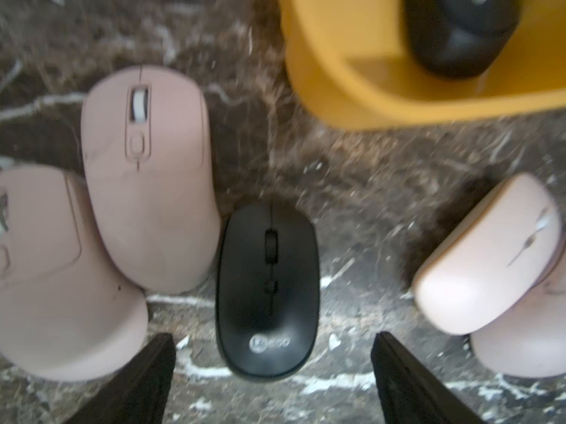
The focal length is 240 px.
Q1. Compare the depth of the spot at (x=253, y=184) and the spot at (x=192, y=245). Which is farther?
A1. Between the spot at (x=253, y=184) and the spot at (x=192, y=245), the object deeper in the scene is the spot at (x=253, y=184).

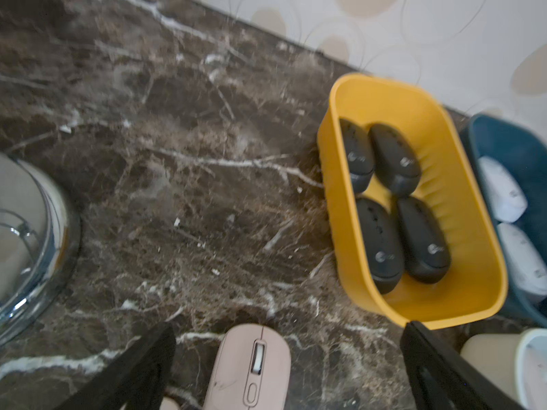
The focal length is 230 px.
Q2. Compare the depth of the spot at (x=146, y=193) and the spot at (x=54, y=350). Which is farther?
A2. Between the spot at (x=146, y=193) and the spot at (x=54, y=350), the object deeper in the scene is the spot at (x=146, y=193).

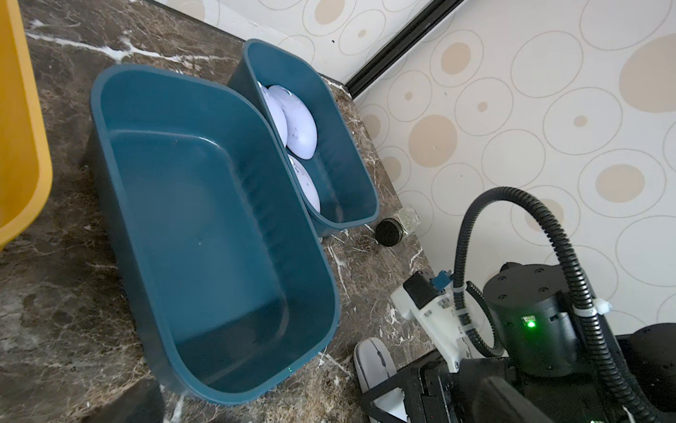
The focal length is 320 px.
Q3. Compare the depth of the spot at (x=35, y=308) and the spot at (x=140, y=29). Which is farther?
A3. Between the spot at (x=35, y=308) and the spot at (x=140, y=29), the object deeper in the scene is the spot at (x=140, y=29).

